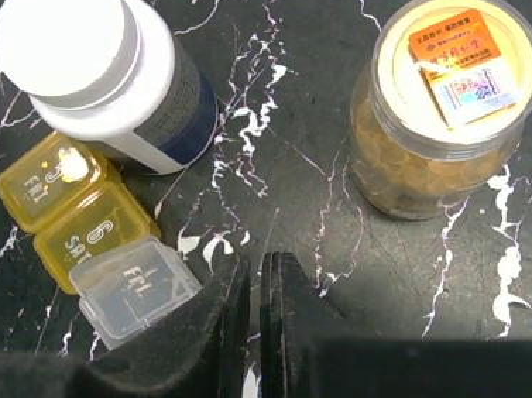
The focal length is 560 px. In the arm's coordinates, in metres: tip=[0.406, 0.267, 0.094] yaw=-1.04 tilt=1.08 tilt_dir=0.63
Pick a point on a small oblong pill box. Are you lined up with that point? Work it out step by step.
Small oblong pill box: at (133, 285)
Going straight down, the gripper lands at: (292, 276)
Offset right in the image: about -0.054 m
Offset up in the image: about -0.004 m
Image right, in the arm's axes = (cos(yaw), sin(yaw)) = (cos(-1.04), sin(-1.04)) = (0.506, -0.862)
Image up, in the arm's axes = (-sin(yaw), cos(yaw)) = (0.862, 0.506)
Move = offset right * image right + offset up * image up = -0.054 * (0.506, -0.862) + (-0.004) * (0.862, 0.506) = (-0.031, 0.045) m
Goal = tip + move = (0.406, 0.267) + (-0.031, 0.045) = (0.375, 0.312) m
Length of the move = sqrt((-0.031)^2 + 0.045^2) = 0.055 m
Lined up (within 0.02 m)? 0.055 >= 0.02, so no
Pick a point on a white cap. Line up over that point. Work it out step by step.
White cap: at (67, 38)
Going straight down, the gripper lands at: (292, 276)
Offset right in the image: about -0.050 m
Offset up in the image: about 0.061 m
Image right, in the arm's axes = (cos(yaw), sin(yaw)) = (cos(-1.04), sin(-1.04)) = (0.506, -0.862)
Image up, in the arm's axes = (-sin(yaw), cos(yaw)) = (0.862, 0.506)
Move = offset right * image right + offset up * image up = -0.050 * (0.506, -0.862) + 0.061 * (0.862, 0.506) = (0.027, 0.074) m
Goal = tip + move = (0.406, 0.267) + (0.027, 0.074) = (0.433, 0.341) m
Length of the move = sqrt(0.027^2 + 0.074^2) = 0.079 m
Lined up before moving (within 0.02 m)? 0.079 >= 0.02, so no
